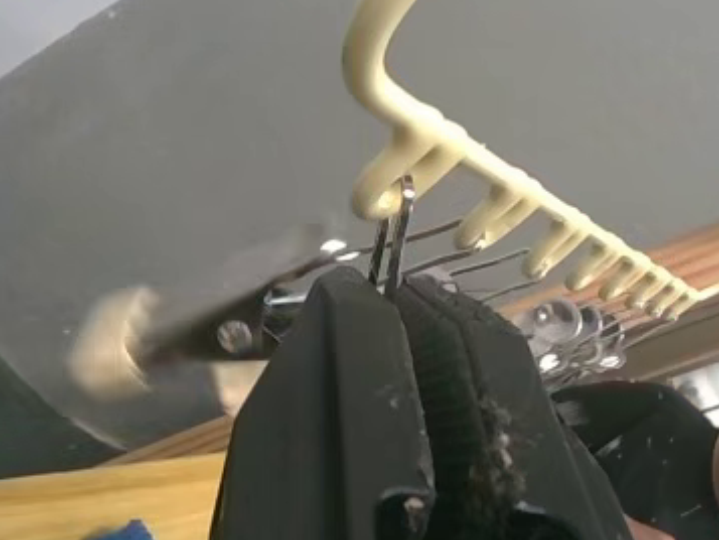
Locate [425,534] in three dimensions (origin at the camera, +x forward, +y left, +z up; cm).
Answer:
(6.8, -0.6, -2.3)

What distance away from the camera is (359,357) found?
0.072 meters

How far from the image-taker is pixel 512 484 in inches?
2.52

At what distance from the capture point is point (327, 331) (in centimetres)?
7.5

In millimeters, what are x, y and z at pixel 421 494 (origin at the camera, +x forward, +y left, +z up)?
(63, -5, -18)

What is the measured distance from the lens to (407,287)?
0.093 m

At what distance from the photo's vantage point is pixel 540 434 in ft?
0.229

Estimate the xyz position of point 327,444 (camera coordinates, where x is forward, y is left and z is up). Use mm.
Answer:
(66, 3, -14)

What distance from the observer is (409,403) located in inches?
2.74

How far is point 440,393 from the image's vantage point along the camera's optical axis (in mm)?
75

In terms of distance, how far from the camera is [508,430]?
0.069 metres

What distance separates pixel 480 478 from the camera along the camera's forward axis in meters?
0.066
